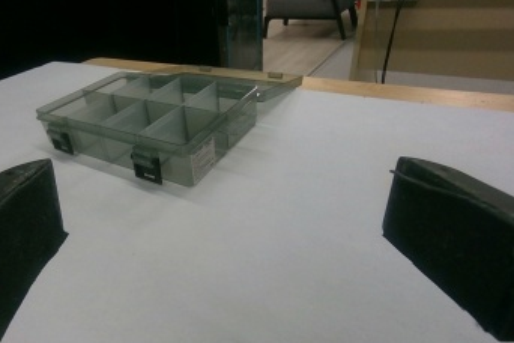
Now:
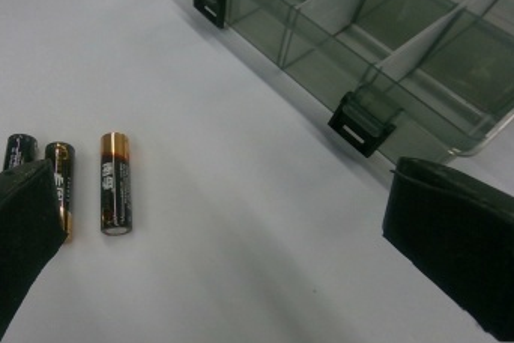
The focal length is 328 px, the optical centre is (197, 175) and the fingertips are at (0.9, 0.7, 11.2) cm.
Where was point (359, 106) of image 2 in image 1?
[138, 156]
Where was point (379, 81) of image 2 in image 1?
[140, 140]
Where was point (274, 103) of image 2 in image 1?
[107, 178]
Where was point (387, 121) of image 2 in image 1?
[150, 156]
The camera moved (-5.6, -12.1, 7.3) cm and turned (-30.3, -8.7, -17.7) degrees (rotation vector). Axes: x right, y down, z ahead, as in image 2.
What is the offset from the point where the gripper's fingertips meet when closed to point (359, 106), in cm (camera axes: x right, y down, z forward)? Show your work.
In image 1: (138, 156)
Lens distortion: small
Without the rotation = (138, 156) rotated by (30.3, 8.7, 17.7) degrees = (223, -52)
Parallax in y = -52 − 106 = -158 px
Pixels from centre = -52 − 175 = -227 px
Depth = (focal length × move down − pixels from centre × move ahead) ÷ parallax = (328 × (-12.1) − (-227) × 7.3) ÷ (-158) = (-3968.8 − (-1657.1)) ÷ (-158) = -2311.7 ÷ (-158) = 14.6 cm
Right of the camera = (x − centre x) × depth ÷ focal length = (359 − 197) × 14.6 ÷ 328 = 7.2 cm
Down from the camera = (y − centre y) × depth ÷ focal length = (106 − 175) × 14.6 ÷ 328 = -3.1 cm
From the fingertips = (right, down, depth) − fingertips = (7.2, -3.1, 14.6) − (0.9, 0.7, 11.2) = (6.3, -3.8, 3.4) cm
Would the fingertips close on that exact spot? no
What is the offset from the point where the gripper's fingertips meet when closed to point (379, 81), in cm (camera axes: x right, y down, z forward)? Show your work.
In image 1: (140, 140)
Lens distortion: small
Without the rotation = (140, 140) rotated by (30.3, 8.7, 17.7) degrees = (231, -75)
Parallax in y = -75 − 81 = -156 px
Pixels from centre = -75 − 175 = -250 px
Depth = (focal length × move down − pixels from centre × move ahead) ÷ parallax = (328 × (-12.1) − (-250) × 7.3) ÷ (-156) = (-3968.8 − (-1825)) ÷ (-156) = -2143.8 ÷ (-156) = 13.7 cm
Right of the camera = (x − centre x) × depth ÷ focal length = (379 − 197) × 13.7 ÷ 328 = 7.6 cm
Down from the camera = (y − centre y) × depth ÷ focal length = (81 − 175) × 13.7 ÷ 328 = -3.9 cm
From the fingertips = (right, down, depth) − fingertips = (7.6, -3.9, 13.7) − (0.9, 0.7, 11.2) = (6.7, -4.6, 2.5) cm
Would the fingertips close on that exact spot? no
